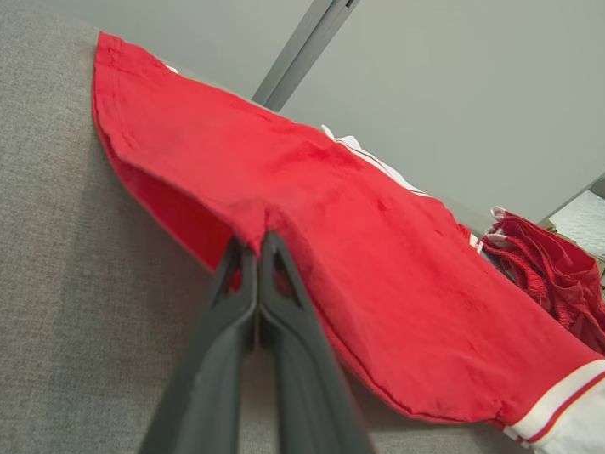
### Tell me how far it is between the spot at pixel column 478, row 422 and the spot at pixel column 167, row 308. I need it in metres.
About 0.219 metres.

### I'm checking: the spot at pixel column 509, row 191 further than 2 metres from the camera? True or false?
False

### Identify the one closer to the camera: the spot at pixel column 198, row 59 or the spot at pixel column 13, row 257.
I'd say the spot at pixel column 13, row 257.

### How far from the camera would you say the spot at pixel column 557, row 186 is? I need it in metres.
Roughly 1.162 metres.

### Let me know the depth of the spot at pixel column 6, row 268. I need it in metres.
That's 0.146 metres.

### Find which of the spot at pixel column 478, row 422 and the spot at pixel column 167, row 308 lies farther from the camera.
The spot at pixel column 478, row 422 is the farther one.

